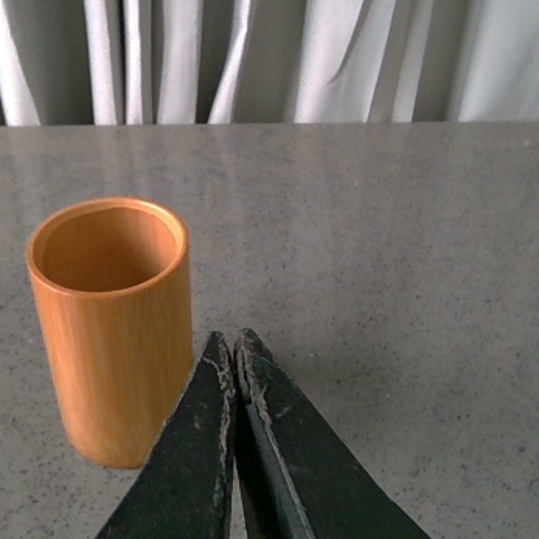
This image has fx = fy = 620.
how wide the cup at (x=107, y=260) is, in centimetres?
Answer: Around 7.4 cm across.
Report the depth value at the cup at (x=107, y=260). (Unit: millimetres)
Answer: The camera is 353 mm from the cup at (x=107, y=260).
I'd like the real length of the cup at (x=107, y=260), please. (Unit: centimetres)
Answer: 14.9 cm end to end.
